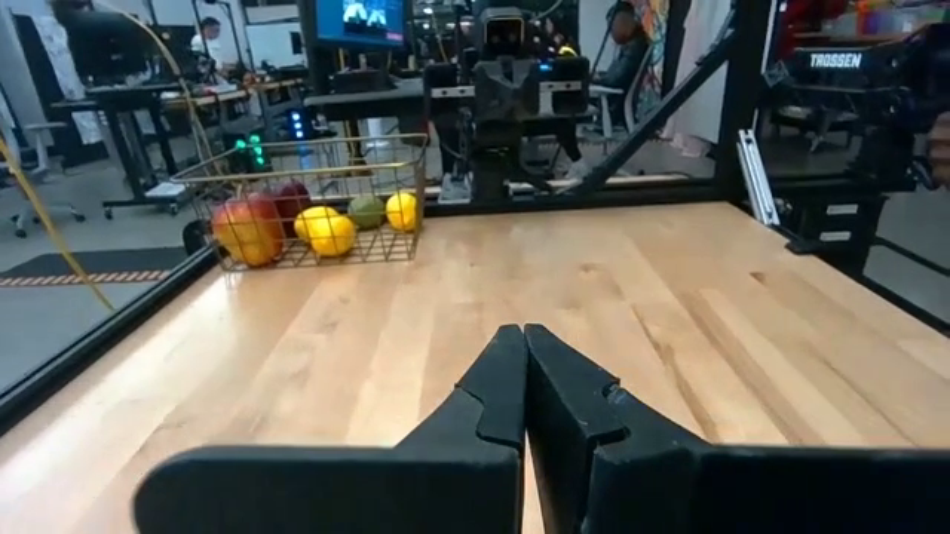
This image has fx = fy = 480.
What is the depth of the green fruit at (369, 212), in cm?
68.8
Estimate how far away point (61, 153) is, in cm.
454.5
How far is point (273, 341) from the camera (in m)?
0.44
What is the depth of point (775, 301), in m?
0.45
